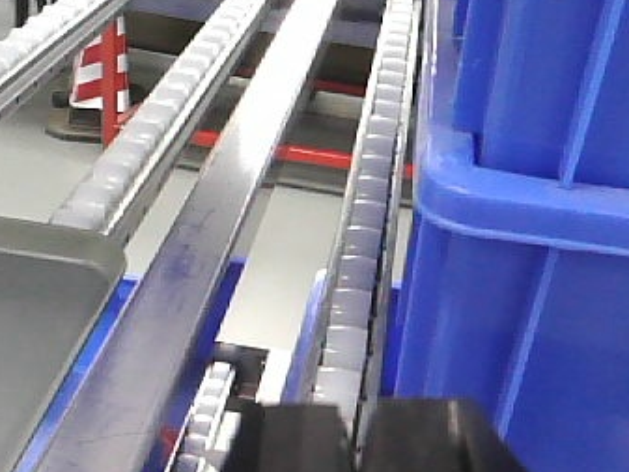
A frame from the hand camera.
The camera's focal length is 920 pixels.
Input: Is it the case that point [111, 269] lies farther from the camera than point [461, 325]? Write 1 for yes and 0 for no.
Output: 1
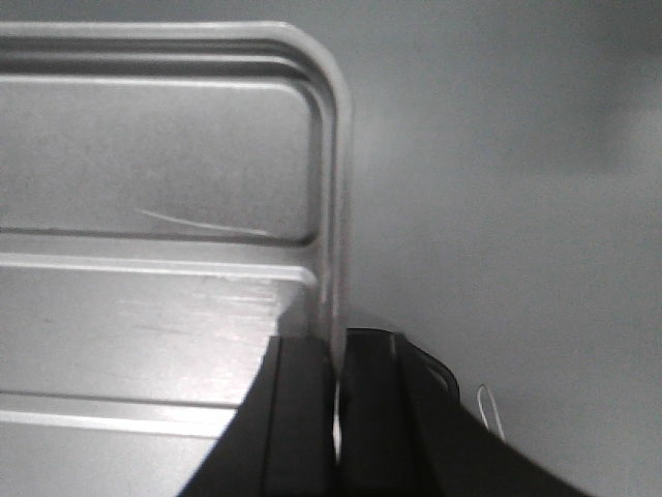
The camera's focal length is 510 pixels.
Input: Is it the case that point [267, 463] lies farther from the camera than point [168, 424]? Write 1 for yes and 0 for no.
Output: 0
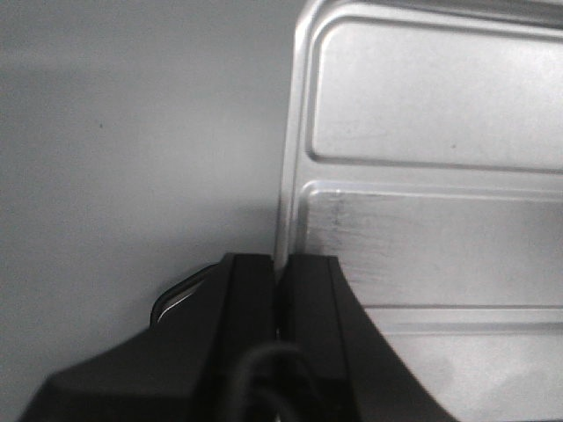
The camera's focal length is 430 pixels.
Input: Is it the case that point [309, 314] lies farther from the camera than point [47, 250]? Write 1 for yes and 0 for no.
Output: 0
